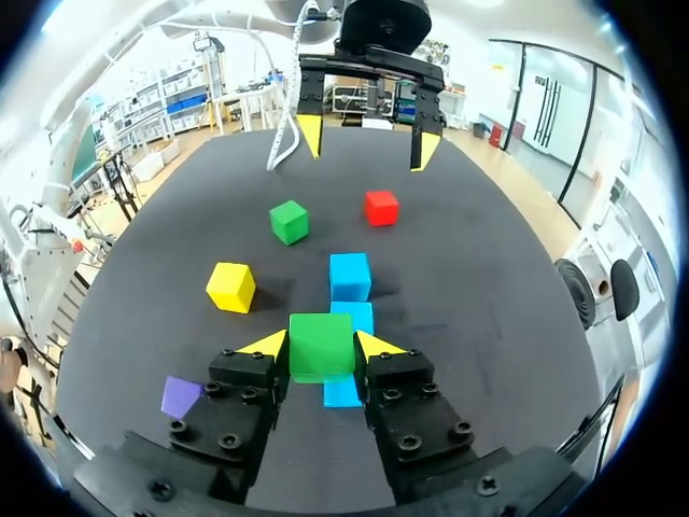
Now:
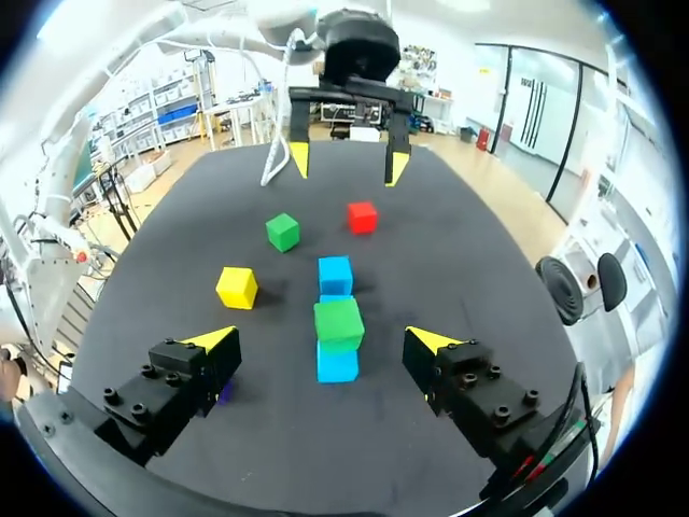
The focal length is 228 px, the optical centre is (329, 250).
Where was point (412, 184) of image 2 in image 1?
[434, 175]
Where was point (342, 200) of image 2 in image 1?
[358, 188]
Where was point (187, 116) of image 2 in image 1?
[197, 106]
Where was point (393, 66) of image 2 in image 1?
[421, 37]
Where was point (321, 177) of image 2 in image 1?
[334, 163]
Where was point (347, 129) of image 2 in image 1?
[359, 120]
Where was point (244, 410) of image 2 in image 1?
hidden
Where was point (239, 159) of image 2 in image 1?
[245, 143]
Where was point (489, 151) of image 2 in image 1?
[501, 148]
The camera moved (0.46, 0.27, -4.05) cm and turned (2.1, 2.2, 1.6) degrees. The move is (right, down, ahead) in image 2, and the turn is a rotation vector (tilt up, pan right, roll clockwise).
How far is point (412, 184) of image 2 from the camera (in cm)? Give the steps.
Match in image 1: (434, 175)
Lens distortion: too large to triangulate
Depth ≈ 41.3 cm
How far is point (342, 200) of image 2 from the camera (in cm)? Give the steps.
Match in image 1: (358, 188)
Lens distortion: small
Without the rotation = (358, 188) rotated by (-2.1, -2.2, -1.6) degrees = (347, 196)
Shift in x = 347 − 342 = 5 px, too small to triangulate
Depth ≈ 36.1 cm
